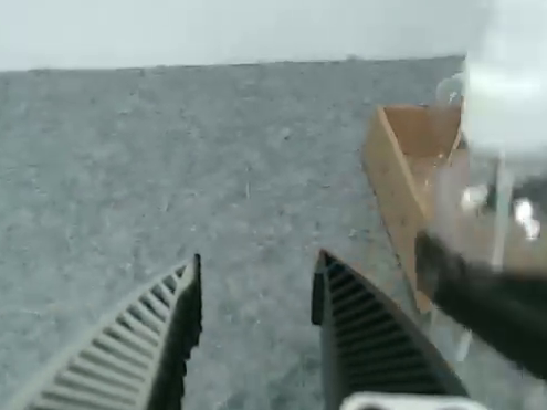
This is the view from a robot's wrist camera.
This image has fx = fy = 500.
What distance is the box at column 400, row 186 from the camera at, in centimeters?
31.1
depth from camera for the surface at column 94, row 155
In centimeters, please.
34.6
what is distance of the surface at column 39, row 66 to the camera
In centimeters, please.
41.1
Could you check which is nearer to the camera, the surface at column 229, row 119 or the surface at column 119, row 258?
surface at column 119, row 258
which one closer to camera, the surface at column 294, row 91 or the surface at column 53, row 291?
surface at column 53, row 291
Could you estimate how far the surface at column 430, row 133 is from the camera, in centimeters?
37.1
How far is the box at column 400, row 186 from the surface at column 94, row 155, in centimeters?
20.9
